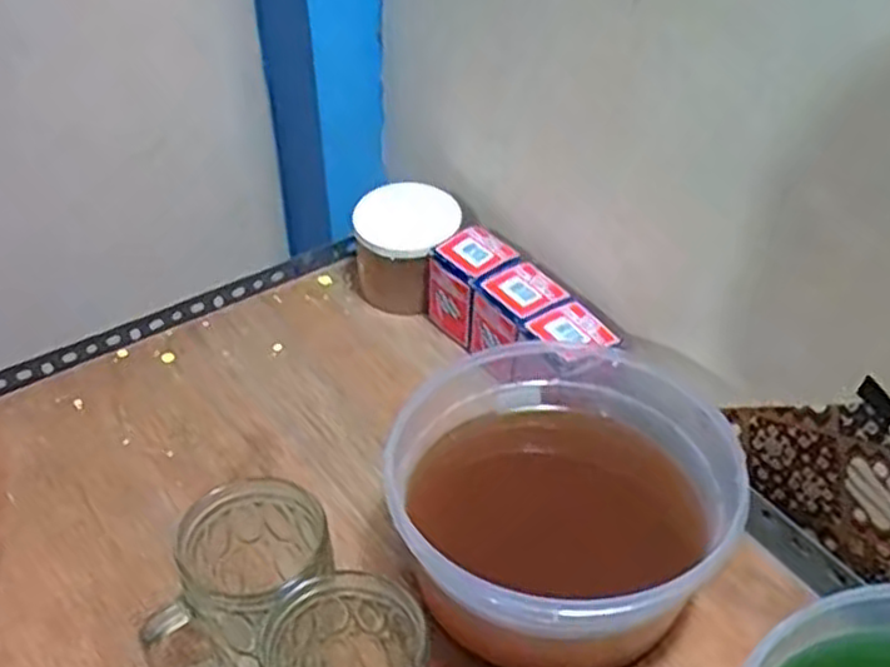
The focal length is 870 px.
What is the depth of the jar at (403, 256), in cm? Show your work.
Edges: (407, 181), (407, 315)
Actual span: about 11.2 cm
Span in the image = 315 - 181 = 134 px
Depth = focal length * actual span / span in the image = 870 * 11.2 / 134 = 72.7 cm
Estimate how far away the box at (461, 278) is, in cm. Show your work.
Edges: (494, 234), (439, 330)
Actual span: about 8.7 cm
Span in the image = sqrt((494 - 439)^2 + (330 - 234)^2) = 111 px
Depth = focal length * actual span / span in the image = 870 * 8.7 / 111 = 68.2 cm
